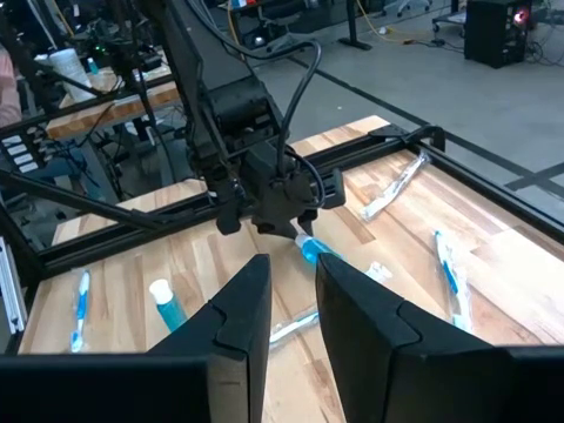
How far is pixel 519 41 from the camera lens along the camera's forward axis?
10.150ft

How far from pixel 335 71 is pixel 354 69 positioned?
0.670ft

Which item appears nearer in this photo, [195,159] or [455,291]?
[455,291]

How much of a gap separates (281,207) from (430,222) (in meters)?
0.272

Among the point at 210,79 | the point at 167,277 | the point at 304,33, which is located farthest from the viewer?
the point at 304,33

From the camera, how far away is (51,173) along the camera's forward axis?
1.651m

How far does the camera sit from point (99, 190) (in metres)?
1.835

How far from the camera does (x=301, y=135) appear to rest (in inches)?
115.19

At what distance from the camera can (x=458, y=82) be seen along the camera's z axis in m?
3.127

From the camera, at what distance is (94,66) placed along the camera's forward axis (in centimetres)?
169.8

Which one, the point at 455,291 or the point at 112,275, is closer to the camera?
the point at 455,291

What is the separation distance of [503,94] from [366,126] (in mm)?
2458

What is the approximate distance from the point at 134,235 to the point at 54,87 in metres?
1.351

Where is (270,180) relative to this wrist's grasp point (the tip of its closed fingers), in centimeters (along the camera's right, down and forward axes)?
(-1.7, -5.0, 28.7)

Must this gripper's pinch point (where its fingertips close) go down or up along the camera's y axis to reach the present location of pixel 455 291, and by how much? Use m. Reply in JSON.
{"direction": "down", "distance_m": 0.077}

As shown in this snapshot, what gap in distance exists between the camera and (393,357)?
6.1 centimetres

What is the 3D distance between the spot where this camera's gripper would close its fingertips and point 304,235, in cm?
46.0

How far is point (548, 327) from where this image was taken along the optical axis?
0.410 metres

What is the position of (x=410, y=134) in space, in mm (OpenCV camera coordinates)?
(247, -149, 750)

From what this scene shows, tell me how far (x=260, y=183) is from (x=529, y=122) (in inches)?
102.07

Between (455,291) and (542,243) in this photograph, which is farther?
(542,243)

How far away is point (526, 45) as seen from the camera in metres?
3.138

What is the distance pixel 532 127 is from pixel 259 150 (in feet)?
8.266

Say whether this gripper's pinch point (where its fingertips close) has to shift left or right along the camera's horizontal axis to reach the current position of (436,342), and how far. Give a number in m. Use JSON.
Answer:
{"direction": "right", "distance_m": 0.019}

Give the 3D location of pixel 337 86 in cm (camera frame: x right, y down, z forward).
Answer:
(52.4, -119.0, 365.8)

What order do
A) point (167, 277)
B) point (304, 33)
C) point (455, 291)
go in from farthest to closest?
point (304, 33), point (167, 277), point (455, 291)

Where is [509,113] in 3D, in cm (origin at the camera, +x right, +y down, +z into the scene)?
(148.8, -64.5, 256.7)
